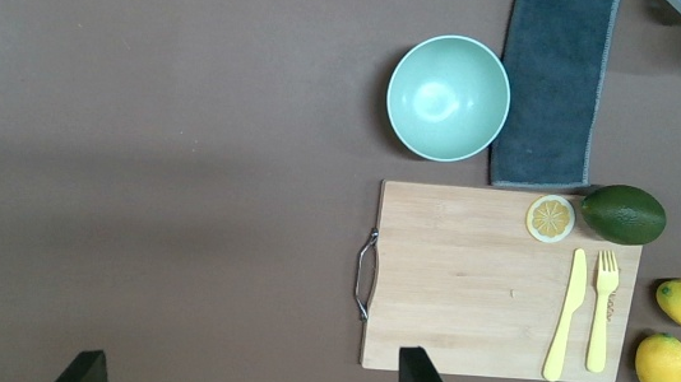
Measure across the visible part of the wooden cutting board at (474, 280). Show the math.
Real span ≈ 32.5 cm
Endpoints: (376, 274), (631, 292)
Span in pixels = √((631 - 376)² + (292 - 274)²) = 256 px
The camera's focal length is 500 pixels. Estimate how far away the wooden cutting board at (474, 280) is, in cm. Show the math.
Depth = focal length · real span / span in pixels = 500 · 32.5 / 256 = 63.5 cm
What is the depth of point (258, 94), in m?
0.567
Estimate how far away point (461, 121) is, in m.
0.562
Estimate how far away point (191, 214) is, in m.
0.584
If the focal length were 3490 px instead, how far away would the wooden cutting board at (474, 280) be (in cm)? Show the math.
Depth = focal length · real span / span in pixels = 3490 · 32.5 / 256 = 443.1 cm
